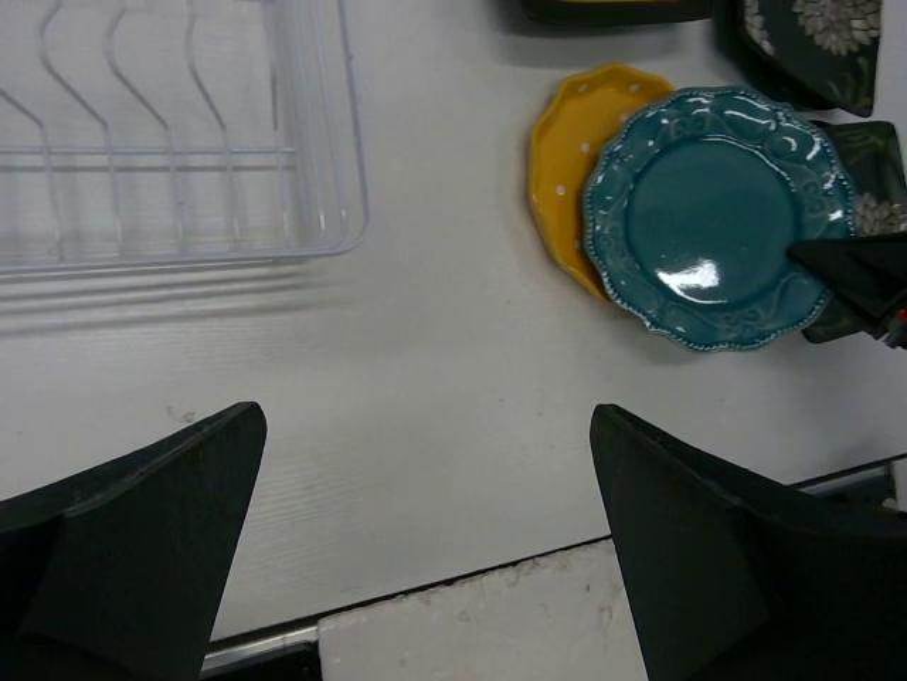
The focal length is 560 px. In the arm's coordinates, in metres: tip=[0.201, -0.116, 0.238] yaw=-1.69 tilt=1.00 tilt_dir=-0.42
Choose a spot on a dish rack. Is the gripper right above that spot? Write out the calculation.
Dish rack: at (177, 131)
Spot straight below the gripper: (291, 389)
Offset right in the image ≈ -0.071 m
Offset up in the image ≈ 0.157 m
Image right, in the arm's axes = (cos(yaw), sin(yaw)) = (cos(-1.69), sin(-1.69)) = (-0.119, -0.993)
Image up, in the arm's axes = (-sin(yaw), cos(yaw)) = (0.993, -0.119)
Move = offset right · image right + offset up · image up = -0.071 · (-0.119, -0.993) + 0.157 · (0.993, -0.119) = (0.164, 0.052) m
Target = tip + move = (0.201, -0.116) + (0.164, 0.052) = (0.365, -0.064) m
Distance to move = √(0.164² + 0.052²) = 0.172 m
Lined up (within 0.02 m)? 0.172 ≥ 0.02, so no
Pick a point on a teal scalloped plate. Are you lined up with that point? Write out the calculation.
Teal scalloped plate: at (713, 178)
Spot straight below the gripper: (291, 389)
Offset right in the image ≈ 0.313 m
Offset up in the image ≈ 0.167 m
Image right, in the arm's axes = (cos(yaw), sin(yaw)) = (cos(-1.69), sin(-1.69)) = (-0.119, -0.993)
Image up, in the arm's axes = (-sin(yaw), cos(yaw)) = (0.993, -0.119)
Move = offset right · image right + offset up · image up = 0.313 · (-0.119, -0.993) + 0.167 · (0.993, -0.119) = (0.129, -0.331) m
Target = tip + move = (0.201, -0.116) + (0.129, -0.331) = (0.330, -0.447) m
Distance to move = √(0.129² + (-0.331)²) = 0.355 m
Lined up (within 0.02 m)? 0.355 ≥ 0.02, so no
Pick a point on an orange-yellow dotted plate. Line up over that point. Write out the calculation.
Orange-yellow dotted plate: at (593, 102)
Spot straight below the gripper: (291, 389)
Offset right in the image ≈ 0.227 m
Offset up in the image ≈ 0.228 m
Image right, in the arm's axes = (cos(yaw), sin(yaw)) = (cos(-1.69), sin(-1.69)) = (-0.119, -0.993)
Image up, in the arm's axes = (-sin(yaw), cos(yaw)) = (0.993, -0.119)
Move = offset right · image right + offset up · image up = 0.227 · (-0.119, -0.993) + 0.228 · (0.993, -0.119) = (0.199, -0.253) m
Target = tip + move = (0.201, -0.116) + (0.199, -0.253) = (0.400, -0.369) m
Distance to move = √(0.199² + (-0.253)²) = 0.322 m
Already lined up (within 0.02 m)? 0.322 ≥ 0.02, so no
